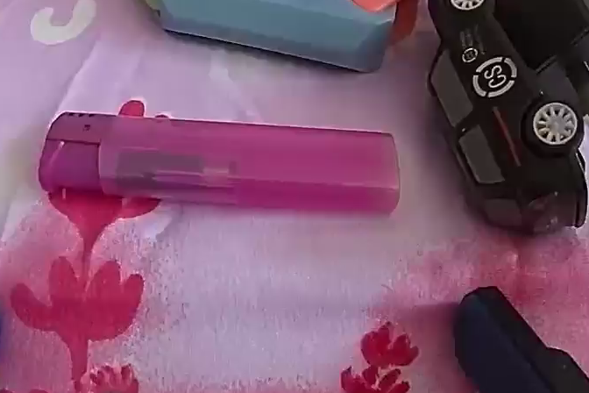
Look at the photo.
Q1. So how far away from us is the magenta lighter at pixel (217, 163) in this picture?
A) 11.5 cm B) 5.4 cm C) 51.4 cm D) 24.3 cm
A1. A)

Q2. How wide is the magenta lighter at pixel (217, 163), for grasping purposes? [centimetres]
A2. 1.8 cm

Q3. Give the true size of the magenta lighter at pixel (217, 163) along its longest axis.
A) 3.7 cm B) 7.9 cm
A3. B)

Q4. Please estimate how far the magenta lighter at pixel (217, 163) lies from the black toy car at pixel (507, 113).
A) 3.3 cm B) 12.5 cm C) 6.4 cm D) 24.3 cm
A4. C)

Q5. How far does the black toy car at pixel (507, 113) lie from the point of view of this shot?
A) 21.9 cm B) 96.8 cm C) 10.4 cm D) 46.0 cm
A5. C)

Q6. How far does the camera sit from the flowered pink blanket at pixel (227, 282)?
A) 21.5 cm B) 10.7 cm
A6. B)

